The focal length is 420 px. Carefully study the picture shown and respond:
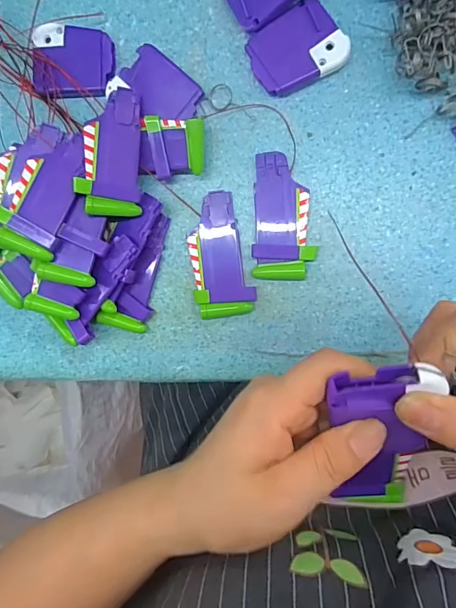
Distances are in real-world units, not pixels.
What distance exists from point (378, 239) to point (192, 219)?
0.134 metres

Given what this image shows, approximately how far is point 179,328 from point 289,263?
0.312 feet

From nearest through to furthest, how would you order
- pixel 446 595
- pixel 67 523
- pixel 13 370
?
pixel 446 595 < pixel 67 523 < pixel 13 370

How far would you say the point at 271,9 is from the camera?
0.265 meters

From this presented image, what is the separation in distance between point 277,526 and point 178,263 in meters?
0.183

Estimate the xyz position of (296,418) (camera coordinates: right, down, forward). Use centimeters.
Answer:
(3.2, 5.2, 20.2)

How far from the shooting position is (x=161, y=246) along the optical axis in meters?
0.307

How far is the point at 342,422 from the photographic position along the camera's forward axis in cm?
20.7

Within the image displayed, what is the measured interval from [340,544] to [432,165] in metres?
0.241

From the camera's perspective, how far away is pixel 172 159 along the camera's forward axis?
11.37 inches

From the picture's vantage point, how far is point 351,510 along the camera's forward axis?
0.890 ft

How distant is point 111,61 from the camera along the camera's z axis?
0.291 m

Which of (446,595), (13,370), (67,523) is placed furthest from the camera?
(13,370)

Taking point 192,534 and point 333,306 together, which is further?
point 333,306

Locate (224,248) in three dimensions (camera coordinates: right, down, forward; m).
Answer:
(-0.003, -0.042, 0.301)

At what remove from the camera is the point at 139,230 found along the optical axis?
291 mm

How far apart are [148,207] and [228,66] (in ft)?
0.394

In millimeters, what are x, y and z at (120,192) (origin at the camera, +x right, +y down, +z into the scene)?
(-74, -77, 279)

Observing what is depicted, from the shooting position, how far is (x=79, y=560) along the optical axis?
25.2 cm

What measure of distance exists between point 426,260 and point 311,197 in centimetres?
9.0

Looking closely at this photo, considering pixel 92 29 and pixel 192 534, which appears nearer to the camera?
pixel 192 534

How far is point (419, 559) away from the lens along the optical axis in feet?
0.705
